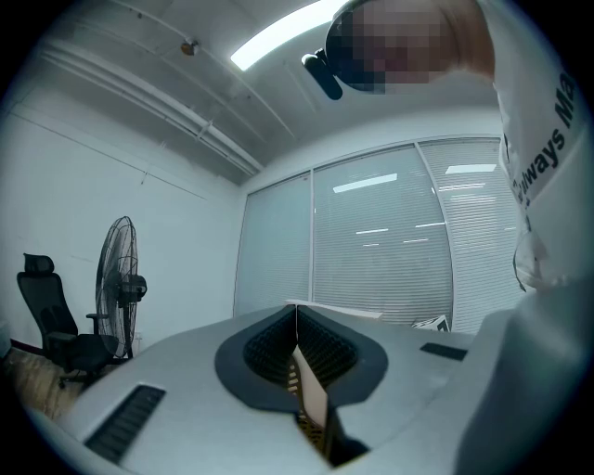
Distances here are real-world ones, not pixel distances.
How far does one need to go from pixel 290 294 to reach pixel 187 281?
1269 millimetres

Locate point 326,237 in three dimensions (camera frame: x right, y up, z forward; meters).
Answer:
(0.272, -0.008, 1.282)

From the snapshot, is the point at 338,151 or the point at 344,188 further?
the point at 338,151

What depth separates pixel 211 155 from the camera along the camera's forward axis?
1935 mm

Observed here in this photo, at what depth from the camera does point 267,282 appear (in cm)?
149.9

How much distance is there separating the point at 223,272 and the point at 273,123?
2.672 metres

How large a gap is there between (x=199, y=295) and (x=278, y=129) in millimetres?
3006

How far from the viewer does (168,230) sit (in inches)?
52.39

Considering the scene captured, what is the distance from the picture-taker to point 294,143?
6.225 feet

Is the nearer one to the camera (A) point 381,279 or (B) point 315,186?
(A) point 381,279

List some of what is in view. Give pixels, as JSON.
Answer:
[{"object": "fan", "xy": [120, 284]}, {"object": "office chair", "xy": [52, 319]}]

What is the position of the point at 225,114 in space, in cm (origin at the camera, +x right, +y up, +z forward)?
(-122.9, 208.8, 178.8)

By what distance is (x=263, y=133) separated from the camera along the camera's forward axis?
2165 mm

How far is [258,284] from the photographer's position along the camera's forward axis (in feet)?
5.135

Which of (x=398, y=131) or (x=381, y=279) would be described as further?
(x=398, y=131)

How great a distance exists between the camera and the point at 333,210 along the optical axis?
1310 millimetres

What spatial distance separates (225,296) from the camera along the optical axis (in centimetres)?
179.7

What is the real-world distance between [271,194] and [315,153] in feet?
2.578
